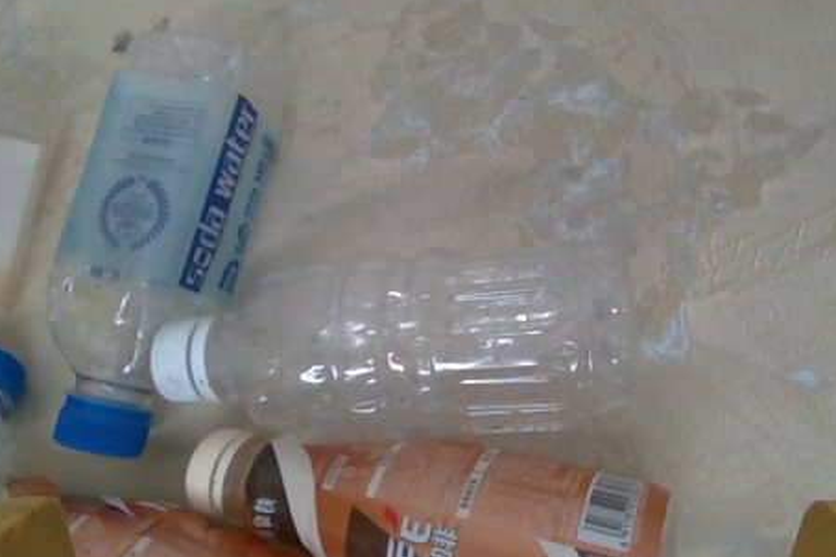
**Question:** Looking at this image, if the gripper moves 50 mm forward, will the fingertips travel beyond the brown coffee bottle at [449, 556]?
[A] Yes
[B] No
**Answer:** [B]

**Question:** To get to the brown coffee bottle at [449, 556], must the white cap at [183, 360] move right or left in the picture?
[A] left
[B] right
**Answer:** [B]

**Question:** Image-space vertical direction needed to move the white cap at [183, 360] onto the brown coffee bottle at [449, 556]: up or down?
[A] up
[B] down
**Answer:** [B]

